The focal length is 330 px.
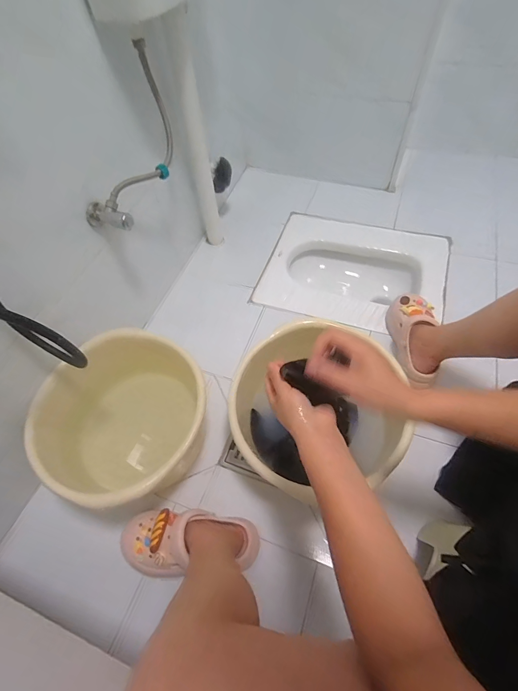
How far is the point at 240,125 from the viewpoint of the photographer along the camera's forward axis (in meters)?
1.307

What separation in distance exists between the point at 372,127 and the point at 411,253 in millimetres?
588

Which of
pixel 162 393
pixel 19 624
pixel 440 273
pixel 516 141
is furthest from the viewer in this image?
pixel 516 141

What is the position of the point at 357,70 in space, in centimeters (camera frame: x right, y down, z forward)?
(32.3, -90.5, 109.0)

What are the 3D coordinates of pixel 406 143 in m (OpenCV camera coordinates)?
(0.586, -0.804, 1.322)

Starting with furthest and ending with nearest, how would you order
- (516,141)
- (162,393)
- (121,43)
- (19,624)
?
1. (516,141)
2. (162,393)
3. (121,43)
4. (19,624)

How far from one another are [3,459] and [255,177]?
3.848 ft

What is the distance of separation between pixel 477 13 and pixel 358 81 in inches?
14.03

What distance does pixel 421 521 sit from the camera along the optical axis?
0.661 meters

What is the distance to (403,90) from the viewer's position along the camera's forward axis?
3.765ft

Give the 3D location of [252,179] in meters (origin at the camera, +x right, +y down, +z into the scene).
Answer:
(-0.025, -0.631, 1.263)

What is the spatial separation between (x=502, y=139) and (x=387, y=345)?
103.9 cm

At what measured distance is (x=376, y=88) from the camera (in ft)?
3.747

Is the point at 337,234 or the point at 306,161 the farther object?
the point at 306,161

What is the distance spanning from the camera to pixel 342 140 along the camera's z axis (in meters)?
1.339

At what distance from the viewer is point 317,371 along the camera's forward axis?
37.1 centimetres

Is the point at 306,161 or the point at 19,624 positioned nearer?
the point at 19,624

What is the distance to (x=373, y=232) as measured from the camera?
112.2 cm

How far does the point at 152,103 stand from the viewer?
2.322 feet

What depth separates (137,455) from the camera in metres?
0.747

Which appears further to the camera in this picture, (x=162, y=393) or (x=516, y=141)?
(x=516, y=141)

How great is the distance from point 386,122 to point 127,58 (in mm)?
1012

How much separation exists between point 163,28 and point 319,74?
70.3 cm
